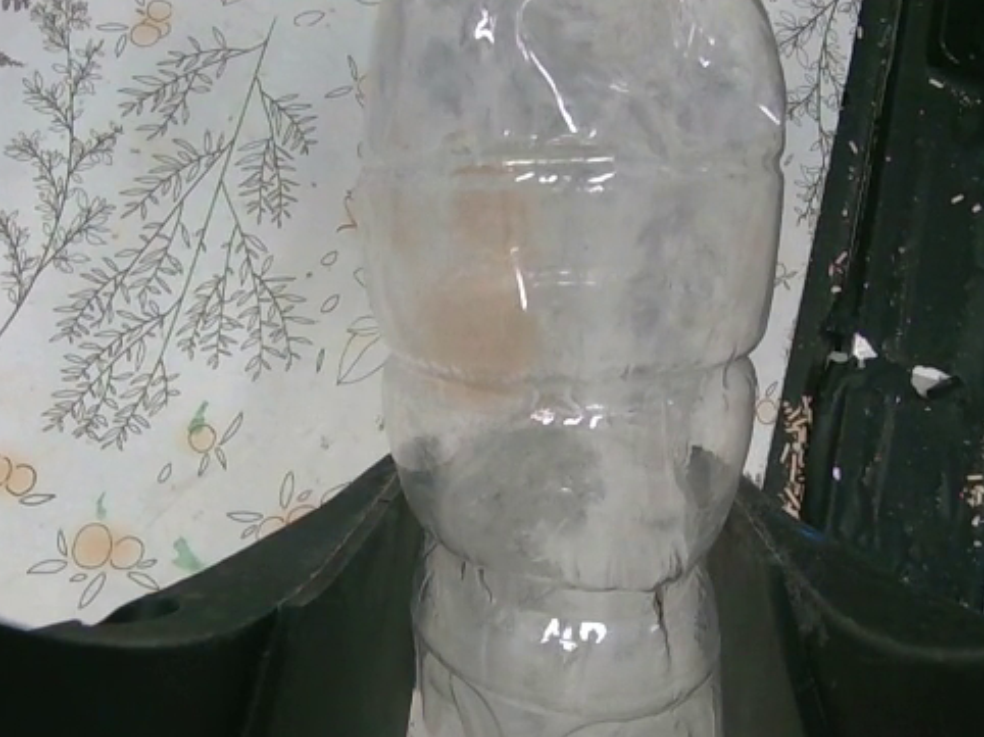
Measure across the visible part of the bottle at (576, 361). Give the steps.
Actual size ≈ 4.7 cm
Edges: (388, 361), (748, 361)
Size in the image = 748 − 388 = 360 px
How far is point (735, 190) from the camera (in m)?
0.094
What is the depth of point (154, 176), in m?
0.260
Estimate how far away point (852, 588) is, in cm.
8.3
